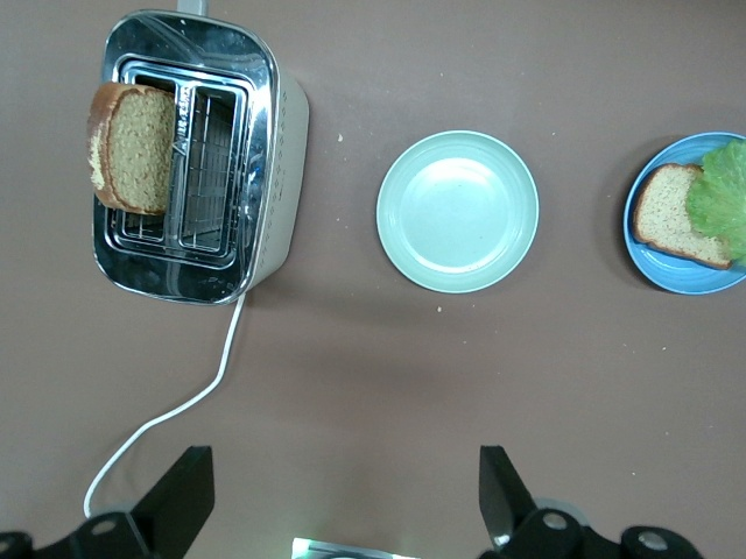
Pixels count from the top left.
Q1. Is the horizontal gap from the metal toaster to the left edge bigger than half the image width?
A1. no

Q2. After turning this image 90 degrees to the left, is the metal toaster in the top or bottom half?
A2. bottom

